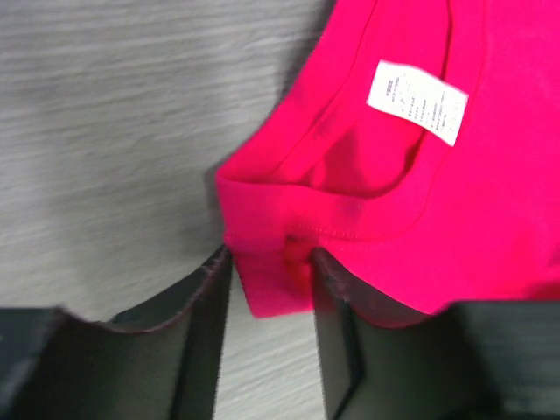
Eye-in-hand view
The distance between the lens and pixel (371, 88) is 14.3 centimetres.
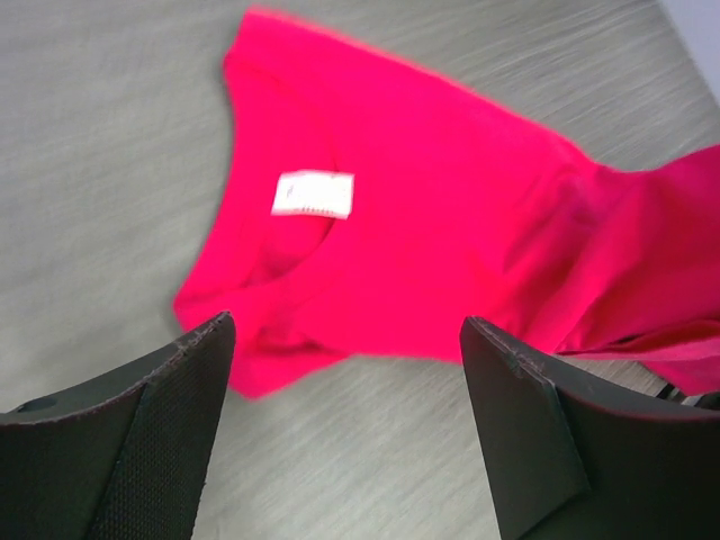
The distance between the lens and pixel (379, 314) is 25.7 centimetres.
